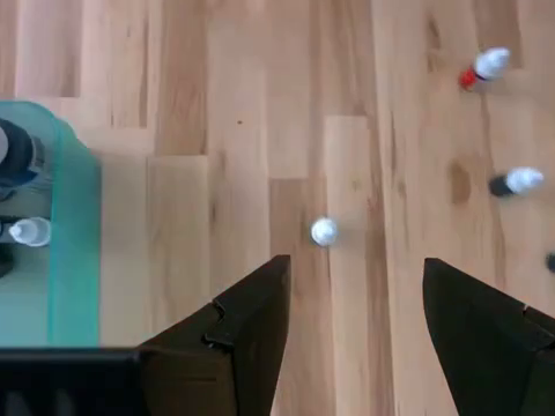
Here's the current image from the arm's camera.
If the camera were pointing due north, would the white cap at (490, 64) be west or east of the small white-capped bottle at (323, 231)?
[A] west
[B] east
B

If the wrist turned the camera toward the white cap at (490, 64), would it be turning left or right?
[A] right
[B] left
A

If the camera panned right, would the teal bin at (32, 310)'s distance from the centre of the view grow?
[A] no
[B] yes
B

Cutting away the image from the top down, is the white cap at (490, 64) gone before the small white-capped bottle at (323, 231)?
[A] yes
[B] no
A

